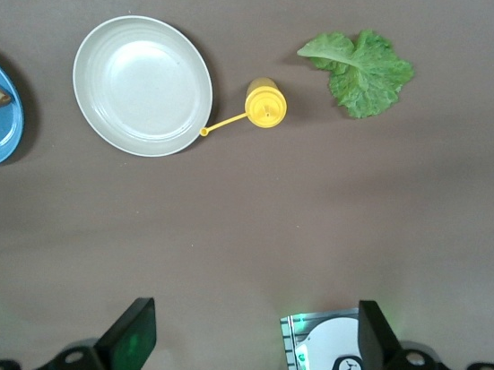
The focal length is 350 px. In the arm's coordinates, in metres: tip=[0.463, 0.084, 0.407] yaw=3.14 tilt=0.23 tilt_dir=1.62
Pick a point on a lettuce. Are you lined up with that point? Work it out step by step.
Lettuce: pixel (368, 75)
Spot straight below the gripper: (269, 132)
Error right in the image ≈ 0.146 m
Error up in the image ≈ 0.087 m
Image right, in the arm's axes = (cos(yaw), sin(yaw)) = (cos(3.14), sin(3.14)) = (-1.000, 0.002)
Image up, in the arm's axes = (-sin(yaw), cos(yaw)) = (-0.002, -1.000)
Move = error right × image right + error up × image up = 0.146 × (-1.000, 0.002) + 0.087 × (-0.002, -1.000) = (-0.146, -0.087) m
New position = tip + move = (0.463, 0.084) + (-0.146, -0.087) = (0.317, -0.003) m
Length of the move = √((-0.146)² + (-0.087)²) = 0.170 m
Lined up (within 0.02 m)? 0.170 ≥ 0.02, so no
